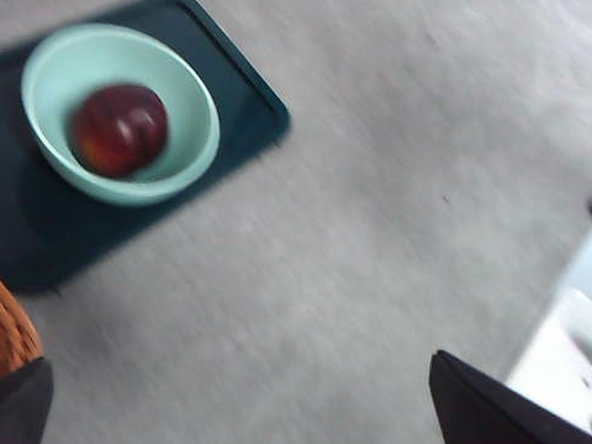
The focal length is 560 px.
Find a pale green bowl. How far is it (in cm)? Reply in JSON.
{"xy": [84, 58], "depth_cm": 38.1}
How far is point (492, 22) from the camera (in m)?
0.66
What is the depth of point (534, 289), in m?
0.51
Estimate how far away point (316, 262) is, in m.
0.43
